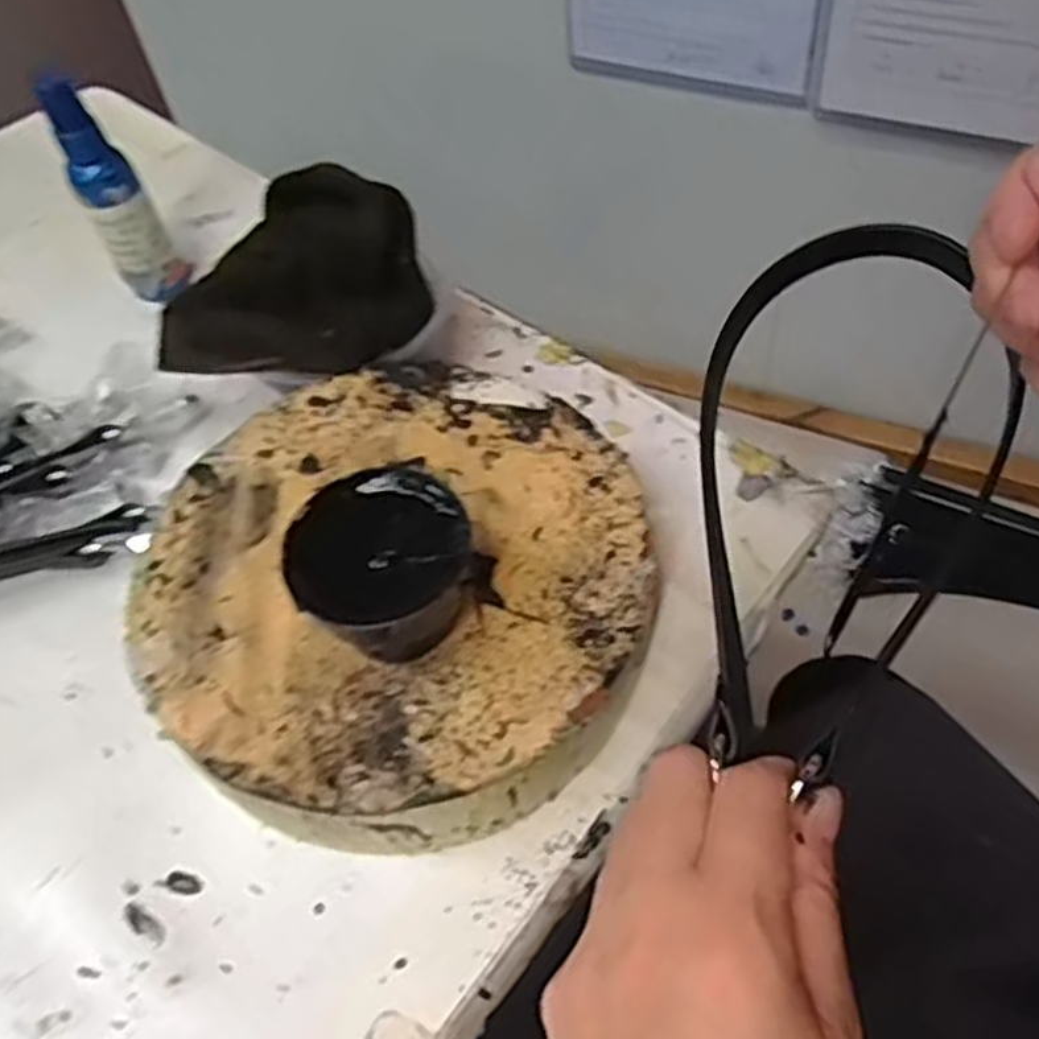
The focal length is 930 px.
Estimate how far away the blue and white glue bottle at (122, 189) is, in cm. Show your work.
Edge pixels: (42, 77), (173, 297)
True span: about 13.6 cm
Apparent span = sqrt((173 - 42)^2 + (297 - 77)^2) = 256 px
Depth = focal length * true span / apparent span = 930 * 13.6 / 256 = 49.4 cm
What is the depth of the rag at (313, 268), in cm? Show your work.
Edge pixels: (161, 312), (435, 310)
True span: about 13.3 cm
Apparent span = sqrt((435 - 161)^2 + (312 - 310)^2) = 274 px
Depth = focal length * true span / apparent span = 930 * 13.3 / 274 = 45.1 cm
